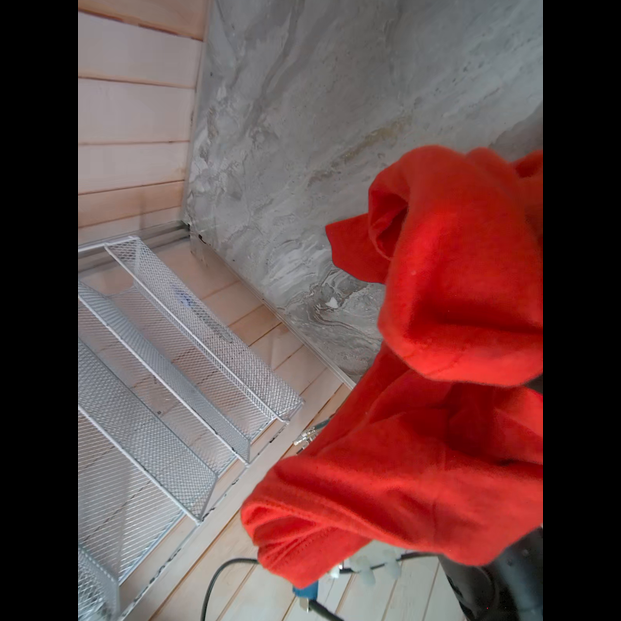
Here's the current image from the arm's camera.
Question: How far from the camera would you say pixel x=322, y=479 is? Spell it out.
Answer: thirteen centimetres

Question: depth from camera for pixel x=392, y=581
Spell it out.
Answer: forty centimetres

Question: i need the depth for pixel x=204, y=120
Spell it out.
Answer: thirty-eight centimetres

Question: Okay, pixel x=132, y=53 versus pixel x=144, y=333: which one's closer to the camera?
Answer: pixel x=132, y=53

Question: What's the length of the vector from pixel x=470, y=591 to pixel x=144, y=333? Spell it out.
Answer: forty-six centimetres

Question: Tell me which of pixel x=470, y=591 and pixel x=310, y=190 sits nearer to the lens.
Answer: pixel x=470, y=591

